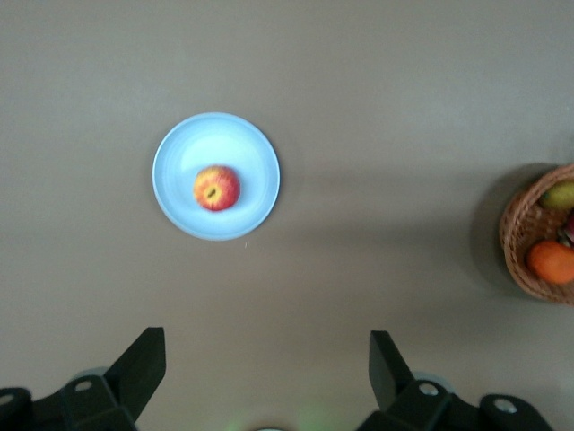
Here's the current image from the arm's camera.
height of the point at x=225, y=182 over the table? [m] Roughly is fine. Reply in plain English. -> It's 0.06 m up.
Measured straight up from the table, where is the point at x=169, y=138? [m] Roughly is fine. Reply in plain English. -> It's 0.02 m up.
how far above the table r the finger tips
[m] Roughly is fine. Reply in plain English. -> The tips are 0.43 m up.
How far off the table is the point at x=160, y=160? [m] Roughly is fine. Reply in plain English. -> Its height is 0.02 m.
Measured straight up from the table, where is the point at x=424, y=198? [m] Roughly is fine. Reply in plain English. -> Its height is 0.00 m.
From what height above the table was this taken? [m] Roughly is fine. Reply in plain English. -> It's 0.58 m up.
